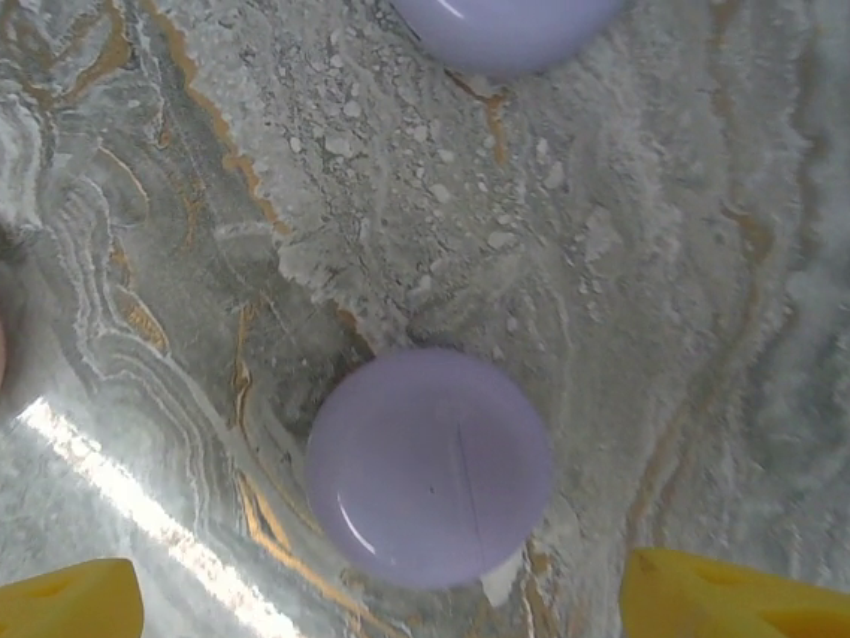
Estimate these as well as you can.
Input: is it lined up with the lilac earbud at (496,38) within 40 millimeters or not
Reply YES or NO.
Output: NO
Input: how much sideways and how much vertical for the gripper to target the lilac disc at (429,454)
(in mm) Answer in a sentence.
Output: The offset is 10 millimeters to the right and 8 millimeters up.
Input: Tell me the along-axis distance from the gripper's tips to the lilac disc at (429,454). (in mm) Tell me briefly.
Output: Roughly 23 millimeters.
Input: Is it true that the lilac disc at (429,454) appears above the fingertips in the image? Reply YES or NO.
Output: YES.
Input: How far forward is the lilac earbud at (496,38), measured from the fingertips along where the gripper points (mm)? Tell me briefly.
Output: Something like 45 millimeters.
